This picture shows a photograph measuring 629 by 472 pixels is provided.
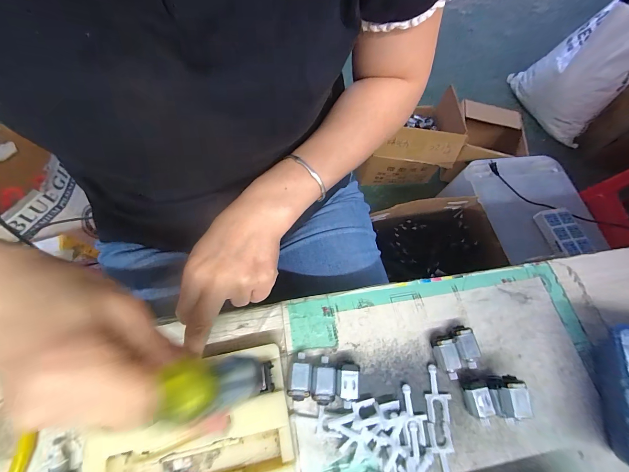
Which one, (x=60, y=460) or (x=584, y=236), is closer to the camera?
(x=60, y=460)

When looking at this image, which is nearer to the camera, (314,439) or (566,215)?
(314,439)

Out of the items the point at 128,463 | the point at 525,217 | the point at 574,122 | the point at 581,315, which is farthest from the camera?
the point at 574,122

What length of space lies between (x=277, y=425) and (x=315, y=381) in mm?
40

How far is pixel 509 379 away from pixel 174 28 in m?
0.316

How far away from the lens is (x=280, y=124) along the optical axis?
7.77 inches

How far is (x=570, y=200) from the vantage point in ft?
2.650

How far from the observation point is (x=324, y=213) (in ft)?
1.187

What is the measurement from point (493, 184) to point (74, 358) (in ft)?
3.117

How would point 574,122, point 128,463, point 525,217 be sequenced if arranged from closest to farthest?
1. point 128,463
2. point 525,217
3. point 574,122

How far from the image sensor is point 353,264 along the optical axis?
1.026 ft

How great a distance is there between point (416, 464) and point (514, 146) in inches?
48.35

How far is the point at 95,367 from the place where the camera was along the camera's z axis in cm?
10.9

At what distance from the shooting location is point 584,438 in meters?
0.219

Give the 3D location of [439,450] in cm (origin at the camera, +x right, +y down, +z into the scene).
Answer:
(9.6, 16.5, 20.7)

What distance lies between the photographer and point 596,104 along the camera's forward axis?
3.733 ft

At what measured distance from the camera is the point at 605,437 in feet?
0.707

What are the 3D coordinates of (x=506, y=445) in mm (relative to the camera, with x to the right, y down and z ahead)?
(153, 168, 216)

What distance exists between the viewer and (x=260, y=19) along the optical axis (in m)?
0.147

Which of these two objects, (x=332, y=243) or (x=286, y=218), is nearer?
(x=286, y=218)

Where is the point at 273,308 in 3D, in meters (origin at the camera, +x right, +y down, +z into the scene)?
(-0.038, 0.067, 0.249)

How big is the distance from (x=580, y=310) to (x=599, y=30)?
1462 millimetres
